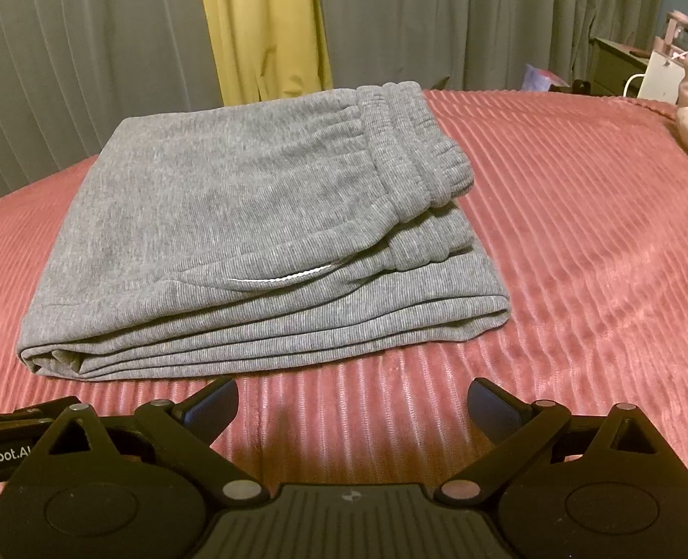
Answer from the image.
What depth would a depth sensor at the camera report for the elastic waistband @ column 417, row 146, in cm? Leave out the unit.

21.1

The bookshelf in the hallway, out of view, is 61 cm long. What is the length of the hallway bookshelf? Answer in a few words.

61 cm

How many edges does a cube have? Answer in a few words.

12 edges

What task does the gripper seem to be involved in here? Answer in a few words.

Folding clothes

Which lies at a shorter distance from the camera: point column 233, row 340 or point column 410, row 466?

point column 410, row 466

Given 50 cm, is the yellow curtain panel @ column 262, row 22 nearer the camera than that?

No

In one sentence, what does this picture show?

A pair of grey pants lies folded on a pink ribbed blanket in front of a black two-fingered gripper, with grey and yellow curtains behind.

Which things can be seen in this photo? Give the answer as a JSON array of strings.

["folded grey pants", "pink ribbed blanket", "grey curtain", "yellow curtain", "black gripper"]

